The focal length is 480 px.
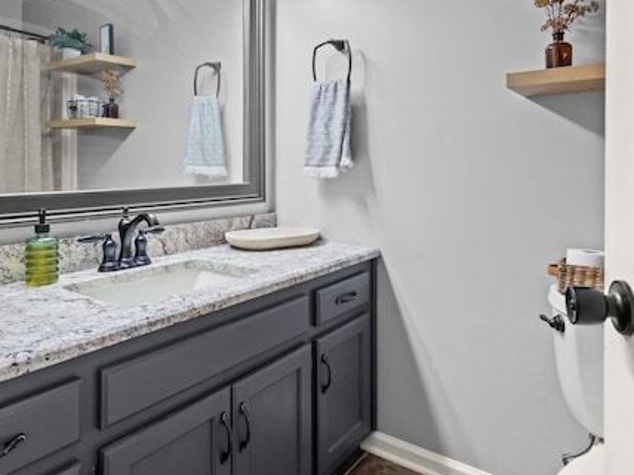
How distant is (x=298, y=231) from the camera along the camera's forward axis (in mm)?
2105

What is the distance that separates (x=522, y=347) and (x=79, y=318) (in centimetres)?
140

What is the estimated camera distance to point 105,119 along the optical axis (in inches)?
65.2

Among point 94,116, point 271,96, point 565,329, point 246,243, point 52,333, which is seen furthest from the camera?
point 271,96

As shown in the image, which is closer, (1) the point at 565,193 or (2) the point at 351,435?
(1) the point at 565,193

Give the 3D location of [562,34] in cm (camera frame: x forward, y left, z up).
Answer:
(140, -75, 62)

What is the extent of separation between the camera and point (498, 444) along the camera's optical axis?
1.78m

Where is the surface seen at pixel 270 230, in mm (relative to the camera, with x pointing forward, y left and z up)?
(2132, 206, 36)

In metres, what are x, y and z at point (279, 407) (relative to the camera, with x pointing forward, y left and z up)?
(1.51, 0.12, -0.52)

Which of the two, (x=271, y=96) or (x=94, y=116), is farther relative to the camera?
(x=271, y=96)

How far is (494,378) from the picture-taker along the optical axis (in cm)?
176

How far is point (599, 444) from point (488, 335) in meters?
0.50

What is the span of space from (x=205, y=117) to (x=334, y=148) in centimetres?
57

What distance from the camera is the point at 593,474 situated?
1050 mm

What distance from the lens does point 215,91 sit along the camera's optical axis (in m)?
2.06

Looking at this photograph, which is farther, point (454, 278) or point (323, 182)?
point (323, 182)

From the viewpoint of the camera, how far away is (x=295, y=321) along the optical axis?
1556 mm

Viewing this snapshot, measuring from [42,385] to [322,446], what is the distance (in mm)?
1061

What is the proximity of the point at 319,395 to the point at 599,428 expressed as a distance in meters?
0.85

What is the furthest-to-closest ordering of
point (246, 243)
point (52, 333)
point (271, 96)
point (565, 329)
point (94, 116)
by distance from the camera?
1. point (271, 96)
2. point (246, 243)
3. point (94, 116)
4. point (565, 329)
5. point (52, 333)

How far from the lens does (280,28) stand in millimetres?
2215

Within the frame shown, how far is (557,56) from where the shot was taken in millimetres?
1372

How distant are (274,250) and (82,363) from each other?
1.02 meters
